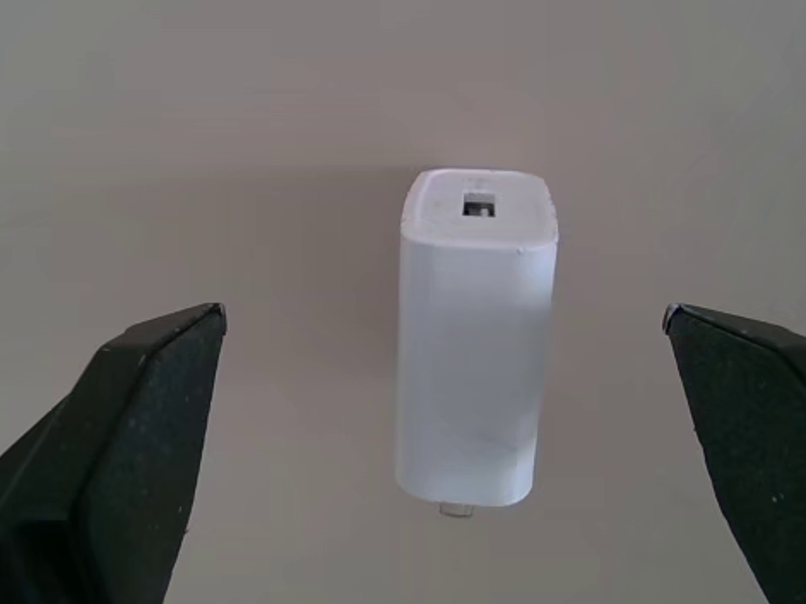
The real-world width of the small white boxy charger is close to 0.023 meters.
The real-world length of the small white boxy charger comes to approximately 0.062 meters.
